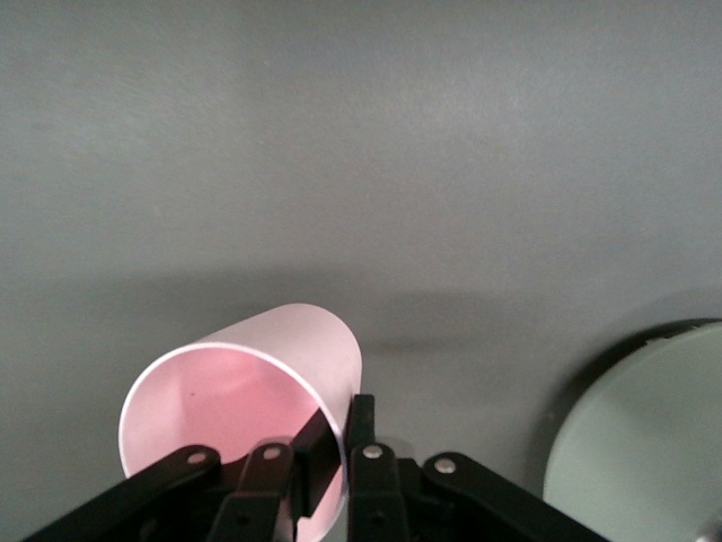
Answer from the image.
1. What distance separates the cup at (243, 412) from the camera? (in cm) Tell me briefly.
20.4 centimeters, roughly.
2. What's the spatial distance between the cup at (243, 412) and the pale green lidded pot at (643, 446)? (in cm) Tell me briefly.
Close to 24.7 centimeters.
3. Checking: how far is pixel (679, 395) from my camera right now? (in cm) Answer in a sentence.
It's roughly 25.9 centimeters from the lens.
